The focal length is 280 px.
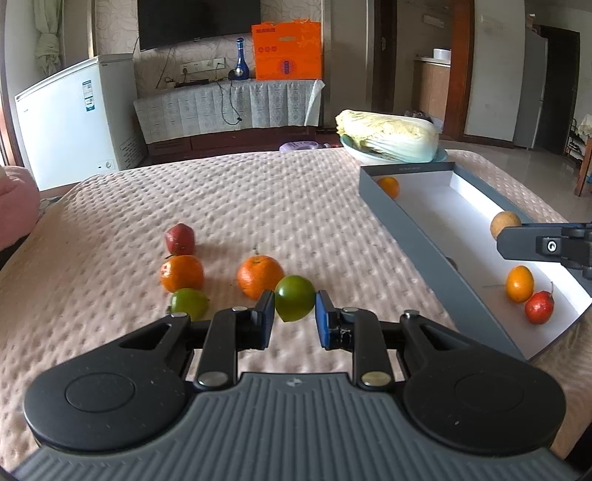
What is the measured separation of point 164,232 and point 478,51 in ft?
9.425

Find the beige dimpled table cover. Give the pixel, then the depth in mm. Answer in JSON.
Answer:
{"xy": [259, 200], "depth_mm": 369}

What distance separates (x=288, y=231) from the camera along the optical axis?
30.9 centimetres

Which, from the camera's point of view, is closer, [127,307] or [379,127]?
[127,307]

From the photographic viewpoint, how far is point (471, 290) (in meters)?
0.170

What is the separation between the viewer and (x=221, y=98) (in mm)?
1527

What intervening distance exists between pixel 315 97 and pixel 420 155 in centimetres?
133.7

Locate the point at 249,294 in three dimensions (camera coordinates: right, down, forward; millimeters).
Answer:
(-37, 51, 219)

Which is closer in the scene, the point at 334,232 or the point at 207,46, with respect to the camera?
the point at 334,232

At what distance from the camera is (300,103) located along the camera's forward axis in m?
1.599

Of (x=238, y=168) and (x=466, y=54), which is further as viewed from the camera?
(x=466, y=54)

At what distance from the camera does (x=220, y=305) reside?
0.224 meters

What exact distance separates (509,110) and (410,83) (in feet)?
4.494

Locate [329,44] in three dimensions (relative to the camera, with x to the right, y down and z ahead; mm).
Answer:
(253, -1389, 1699)

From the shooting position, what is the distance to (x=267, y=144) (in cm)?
173.3

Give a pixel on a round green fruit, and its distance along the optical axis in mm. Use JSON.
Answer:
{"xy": [294, 298], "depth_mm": 150}

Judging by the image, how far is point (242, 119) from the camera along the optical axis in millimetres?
1621

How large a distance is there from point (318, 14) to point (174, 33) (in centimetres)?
106.7

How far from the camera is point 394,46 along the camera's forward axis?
2.706 meters

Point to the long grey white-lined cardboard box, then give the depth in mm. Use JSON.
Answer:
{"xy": [414, 237], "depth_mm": 244}
